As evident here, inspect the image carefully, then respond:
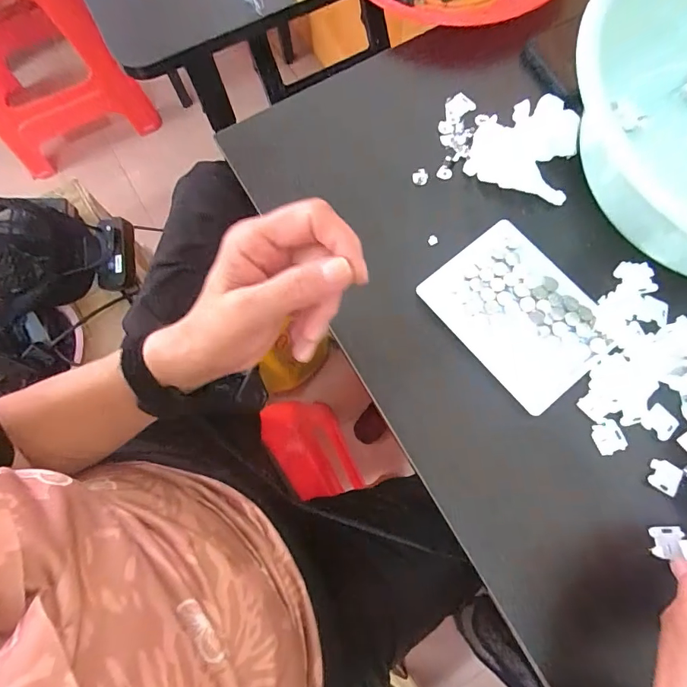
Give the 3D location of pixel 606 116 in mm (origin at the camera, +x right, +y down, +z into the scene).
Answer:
(215, -185, 354)

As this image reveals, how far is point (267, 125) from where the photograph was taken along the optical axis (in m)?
0.40

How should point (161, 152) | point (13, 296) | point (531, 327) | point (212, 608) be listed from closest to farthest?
point (212, 608)
point (531, 327)
point (13, 296)
point (161, 152)

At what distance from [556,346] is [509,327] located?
3.7 cm

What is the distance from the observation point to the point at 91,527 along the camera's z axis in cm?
26.1

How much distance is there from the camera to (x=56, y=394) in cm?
31.4

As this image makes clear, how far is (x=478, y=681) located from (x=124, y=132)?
5.272ft

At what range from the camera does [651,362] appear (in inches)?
12.56

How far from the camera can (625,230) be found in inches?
13.49

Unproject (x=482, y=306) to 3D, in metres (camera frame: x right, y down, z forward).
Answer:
(0.108, -0.028, 0.334)

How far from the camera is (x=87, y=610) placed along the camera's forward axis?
8.82 inches

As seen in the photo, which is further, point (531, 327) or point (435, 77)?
point (435, 77)

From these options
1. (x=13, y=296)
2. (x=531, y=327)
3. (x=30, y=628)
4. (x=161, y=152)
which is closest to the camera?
(x=30, y=628)

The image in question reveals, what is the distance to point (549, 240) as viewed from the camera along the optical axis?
1.164 feet

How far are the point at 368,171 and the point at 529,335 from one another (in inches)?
7.94

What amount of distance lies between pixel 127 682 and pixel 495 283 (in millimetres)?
331

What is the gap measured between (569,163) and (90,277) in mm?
604

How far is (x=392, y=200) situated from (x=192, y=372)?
233 mm

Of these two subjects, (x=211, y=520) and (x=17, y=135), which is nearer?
(x=211, y=520)

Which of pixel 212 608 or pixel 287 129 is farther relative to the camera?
pixel 287 129

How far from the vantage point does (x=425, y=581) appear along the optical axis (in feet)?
1.42

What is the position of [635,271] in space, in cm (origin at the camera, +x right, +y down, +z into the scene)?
(23.1, -5.7, 34.1)

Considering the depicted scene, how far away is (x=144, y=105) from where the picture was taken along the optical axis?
119.0 cm
